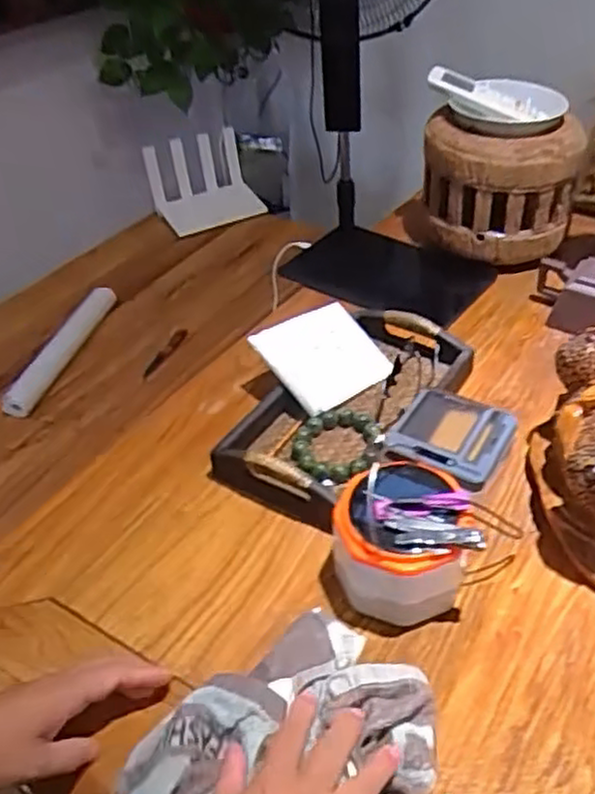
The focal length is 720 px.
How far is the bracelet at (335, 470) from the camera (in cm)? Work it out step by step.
Endpoints: (290, 444), (379, 444)
Actual size ≈ 8.8 cm
Apparent size = 379 - 290 = 89 px
Depth = focal length * actual size / apparent size = 720 * 8.8 / 89 = 71.2 cm
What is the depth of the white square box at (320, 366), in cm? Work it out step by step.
Endpoints: (248, 338), (393, 368)
Actual size ≈ 16.1 cm
Apparent size = sqrt((393 - 248)^2 + (368 - 338)^2) = 148 px
Depth = focal length * actual size / apparent size = 720 * 16.1 / 148 = 78.3 cm
